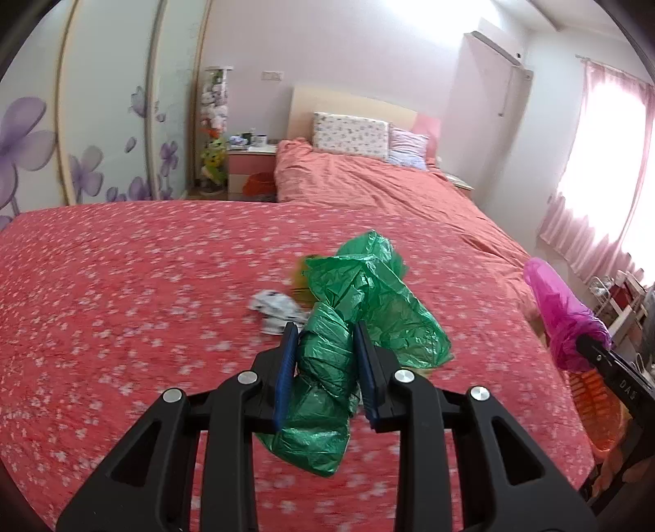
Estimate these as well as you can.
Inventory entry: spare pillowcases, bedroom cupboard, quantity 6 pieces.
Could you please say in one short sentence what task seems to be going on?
A gripper seems to be picking up a green plastic bag from a bed.
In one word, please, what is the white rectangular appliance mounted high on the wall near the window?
Conditioner
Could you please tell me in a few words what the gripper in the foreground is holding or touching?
A crumpled green plastic bag
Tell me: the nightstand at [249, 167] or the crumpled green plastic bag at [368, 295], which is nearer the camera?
The crumpled green plastic bag
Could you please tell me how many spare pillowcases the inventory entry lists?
The entry lists 6 pieces.
